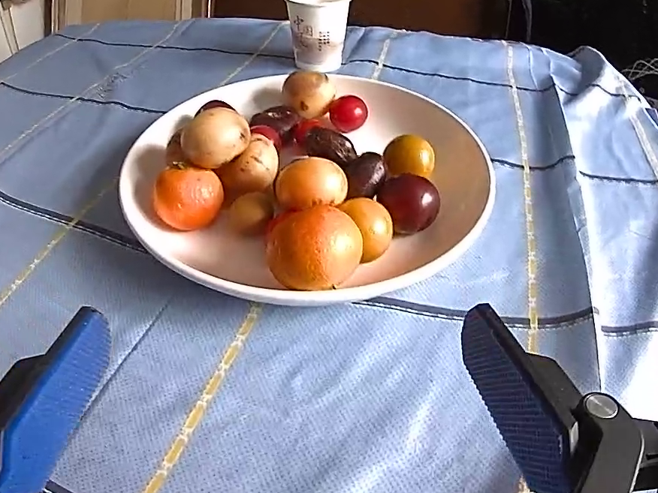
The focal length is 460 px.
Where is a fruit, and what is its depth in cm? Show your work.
Pixel: (306, 182)
Edge pixels: (274, 188), (345, 177)
Apparent span = √((345 − 274)² + (188 − 177)²) = 72 px
Physical span ≈ 4.1 cm
Depth = focal length × physical span ÷ apparent span = 460 × 4.1 ÷ 72 = 26.2 cm
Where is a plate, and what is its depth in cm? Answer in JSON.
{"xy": [465, 151], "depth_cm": 32.4}
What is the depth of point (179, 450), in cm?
18.8
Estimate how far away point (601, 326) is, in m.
0.223
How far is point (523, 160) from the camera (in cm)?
36.1
